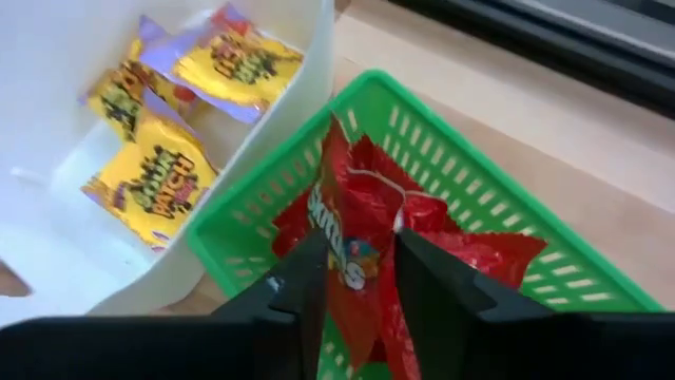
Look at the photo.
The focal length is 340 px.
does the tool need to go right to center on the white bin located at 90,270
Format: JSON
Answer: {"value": false}
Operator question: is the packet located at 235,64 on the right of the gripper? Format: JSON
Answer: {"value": false}
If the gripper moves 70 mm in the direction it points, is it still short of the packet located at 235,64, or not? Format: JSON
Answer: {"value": true}
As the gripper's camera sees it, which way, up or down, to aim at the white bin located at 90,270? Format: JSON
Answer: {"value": "down"}
